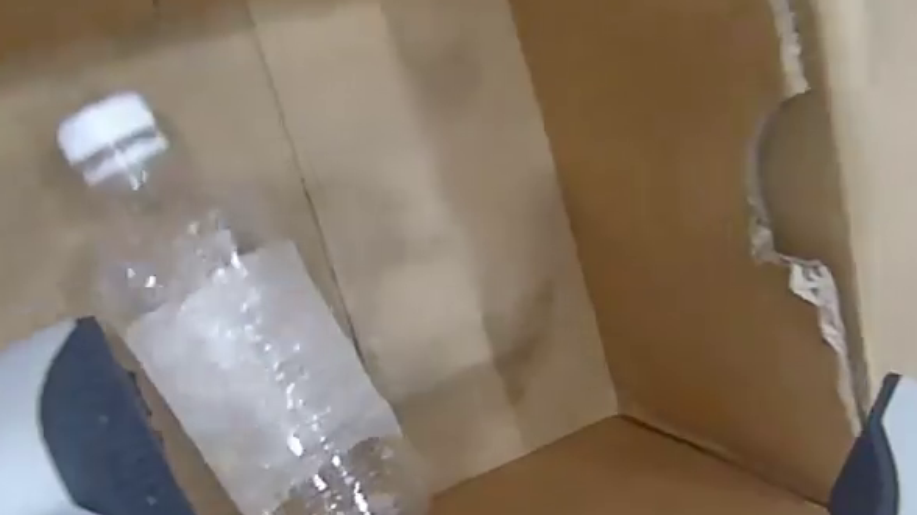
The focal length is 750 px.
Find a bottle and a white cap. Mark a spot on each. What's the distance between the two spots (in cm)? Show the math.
Bottle: pixel (222, 311), depth ≈ 25.9 cm
White cap: pixel (125, 116), depth ≈ 24.3 cm
Offset across the image ≈ 6.9 cm
Depth offset = 25.9 - 24.3 = 1.6 cm
Straight-line distance = √(offset across the image² + depth offset²) = √(6.9² + 1.6²) = 7.1 cm
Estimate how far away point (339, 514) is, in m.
0.276
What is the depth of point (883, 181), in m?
0.215
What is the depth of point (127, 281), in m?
0.275
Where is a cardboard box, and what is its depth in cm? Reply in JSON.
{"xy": [665, 81], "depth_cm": 25.4}
